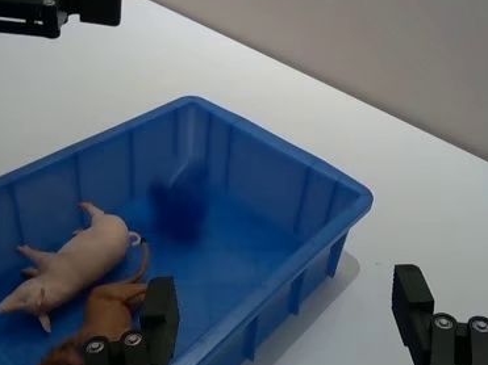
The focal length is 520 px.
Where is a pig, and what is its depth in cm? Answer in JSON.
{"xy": [63, 272], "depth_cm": 32.2}
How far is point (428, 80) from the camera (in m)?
0.57
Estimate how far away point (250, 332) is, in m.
0.29
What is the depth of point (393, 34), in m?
0.57
